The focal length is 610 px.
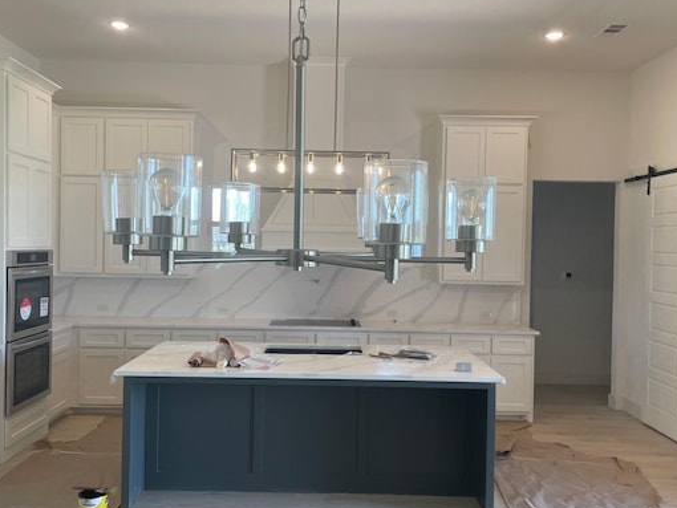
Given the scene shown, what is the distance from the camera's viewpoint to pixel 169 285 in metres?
5.89

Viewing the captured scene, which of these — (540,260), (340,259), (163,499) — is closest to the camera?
(340,259)

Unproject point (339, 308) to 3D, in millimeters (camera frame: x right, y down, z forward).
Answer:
(6, 528, 5953)

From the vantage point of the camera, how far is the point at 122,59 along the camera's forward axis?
227 inches

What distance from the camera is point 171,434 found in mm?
3758

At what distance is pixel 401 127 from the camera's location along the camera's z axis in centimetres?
595

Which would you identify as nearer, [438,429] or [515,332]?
[438,429]

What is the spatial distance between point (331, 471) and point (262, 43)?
3495mm

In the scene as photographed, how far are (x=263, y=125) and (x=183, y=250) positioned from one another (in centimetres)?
422

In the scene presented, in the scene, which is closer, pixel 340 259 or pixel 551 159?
pixel 340 259

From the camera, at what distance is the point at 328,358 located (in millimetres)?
3794

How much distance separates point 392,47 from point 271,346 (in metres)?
2.78

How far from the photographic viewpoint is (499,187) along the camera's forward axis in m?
5.55

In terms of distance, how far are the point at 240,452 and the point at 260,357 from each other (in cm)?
60

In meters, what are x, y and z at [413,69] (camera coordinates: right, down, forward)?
(0.72, -1.77, 5.92)

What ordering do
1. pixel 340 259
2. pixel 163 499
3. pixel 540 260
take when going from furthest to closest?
pixel 540 260 > pixel 163 499 > pixel 340 259

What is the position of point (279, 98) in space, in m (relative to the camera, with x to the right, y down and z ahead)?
(-0.57, -1.49, 5.90)

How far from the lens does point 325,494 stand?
3.78 metres

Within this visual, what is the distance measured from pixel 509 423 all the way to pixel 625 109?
3.21 m

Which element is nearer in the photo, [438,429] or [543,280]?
[438,429]

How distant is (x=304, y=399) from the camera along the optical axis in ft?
12.4

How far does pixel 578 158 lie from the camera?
6.00 meters

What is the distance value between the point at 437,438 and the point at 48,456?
8.98 ft
